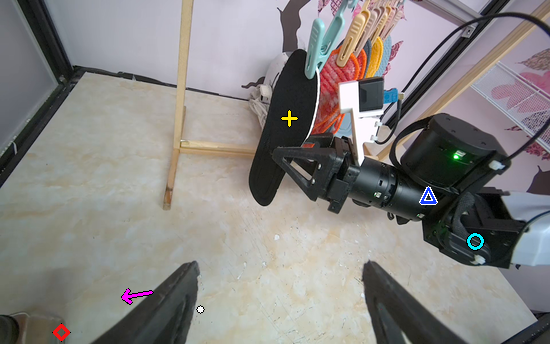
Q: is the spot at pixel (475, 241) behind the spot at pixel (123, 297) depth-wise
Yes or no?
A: No.
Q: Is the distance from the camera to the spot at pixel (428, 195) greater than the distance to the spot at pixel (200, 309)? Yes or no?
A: No.
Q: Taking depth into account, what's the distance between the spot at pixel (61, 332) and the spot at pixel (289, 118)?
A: Around 37 cm.
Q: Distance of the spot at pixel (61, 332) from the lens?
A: Around 23 cm.
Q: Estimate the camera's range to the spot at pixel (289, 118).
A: Around 26 cm.
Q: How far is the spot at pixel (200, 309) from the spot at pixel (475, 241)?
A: Around 36 cm.
